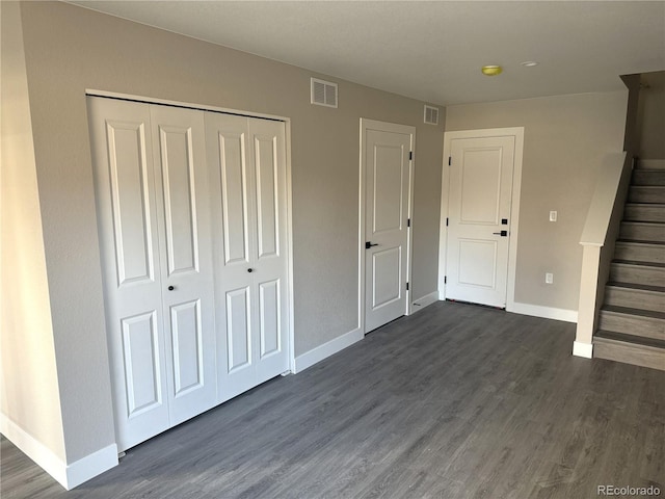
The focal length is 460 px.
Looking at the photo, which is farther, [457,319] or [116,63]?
[457,319]

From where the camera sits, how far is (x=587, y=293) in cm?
393

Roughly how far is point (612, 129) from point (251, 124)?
3666mm

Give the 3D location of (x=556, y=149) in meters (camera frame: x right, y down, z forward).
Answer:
(2.40, -1.08, 4.89)

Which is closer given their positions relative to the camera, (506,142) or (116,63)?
(116,63)

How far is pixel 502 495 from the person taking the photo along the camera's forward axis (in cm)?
230

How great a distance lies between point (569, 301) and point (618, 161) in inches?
60.5

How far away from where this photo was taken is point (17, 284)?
94.4 inches

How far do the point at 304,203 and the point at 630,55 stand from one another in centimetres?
252

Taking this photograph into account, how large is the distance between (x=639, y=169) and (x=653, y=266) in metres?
1.71

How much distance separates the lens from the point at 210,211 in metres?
2.93

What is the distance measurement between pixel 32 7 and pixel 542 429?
11.8 feet

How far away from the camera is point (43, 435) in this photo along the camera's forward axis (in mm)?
2490

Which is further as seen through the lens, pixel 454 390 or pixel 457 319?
pixel 457 319

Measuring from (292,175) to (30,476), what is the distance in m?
2.45

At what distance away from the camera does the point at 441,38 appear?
9.00ft

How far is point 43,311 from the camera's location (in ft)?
7.41

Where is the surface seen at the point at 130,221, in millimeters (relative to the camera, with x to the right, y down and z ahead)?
(-1116, -152, 2514)

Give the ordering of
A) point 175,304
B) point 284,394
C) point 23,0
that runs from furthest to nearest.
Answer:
point 284,394
point 175,304
point 23,0

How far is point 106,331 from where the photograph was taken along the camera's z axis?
2.46 meters

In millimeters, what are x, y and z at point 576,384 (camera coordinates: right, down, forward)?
(1883, 1040, 3518)

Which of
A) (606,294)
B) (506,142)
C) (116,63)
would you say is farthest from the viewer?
(506,142)

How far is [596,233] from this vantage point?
12.8ft
